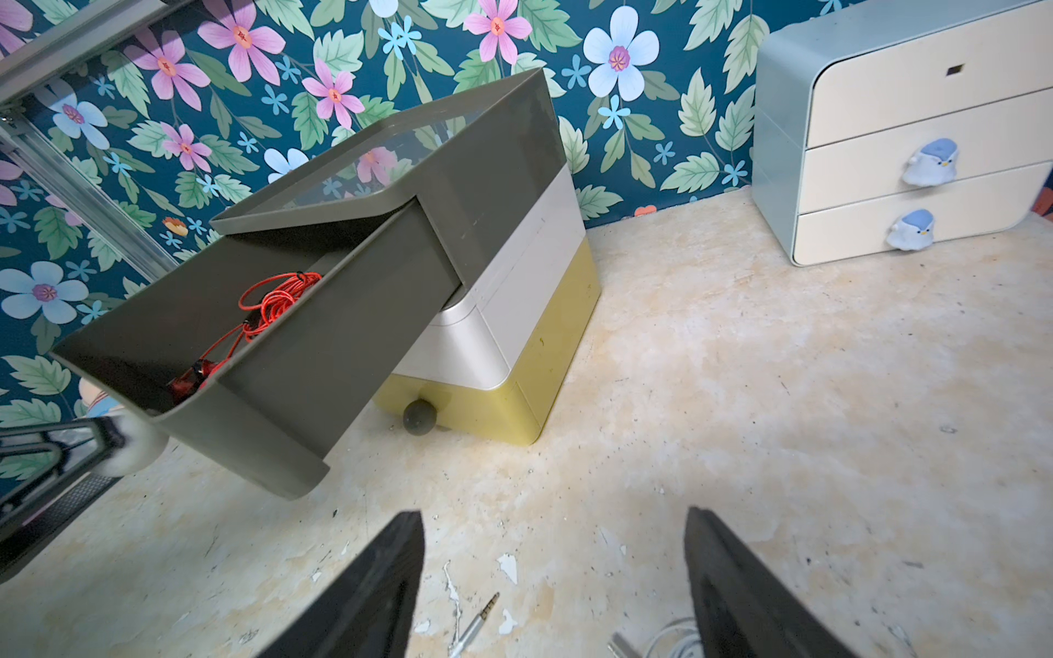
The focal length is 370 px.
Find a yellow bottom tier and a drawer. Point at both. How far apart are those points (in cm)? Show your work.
Yellow bottom tier: at (506, 412), depth ~ 28.1 cm
Drawer: at (890, 88), depth ~ 26.3 cm
Difference in the image plane ~ 35.3 cm
Depth difference = 28.1 - 26.3 = 1.8 cm
Straight-line distance = sqrt(difference in the image plane**2 + depth difference**2) = sqrt(35.3**2 + 1.8**2) = 35.3 cm
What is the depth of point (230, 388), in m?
0.130
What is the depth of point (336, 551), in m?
0.297
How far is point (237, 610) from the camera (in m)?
0.287
